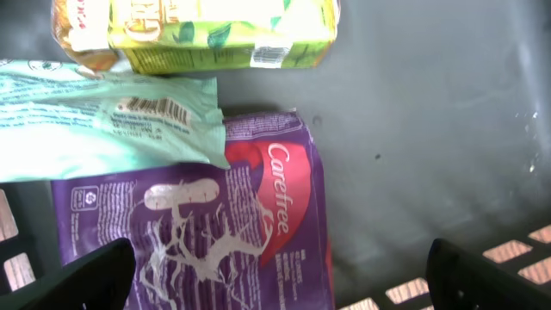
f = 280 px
Q: Swiping on a touchscreen showing this image from the purple pack @ [225, 227] straight over to the pale green printed packet @ [92, 124], would the swipe go right or left? Return JSON.
A: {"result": "left"}
Q: Dragging the mouse pointer from the pale green printed packet @ [92, 124] to the purple pack @ [225, 227] in this image, which way would it move, left or right? Return JSON.
A: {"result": "right"}
Q: After rotating the image 180 degrees, would the pale green printed packet @ [92, 124] be shown higher than the purple pack @ [225, 227]? Return JSON.
A: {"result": "no"}
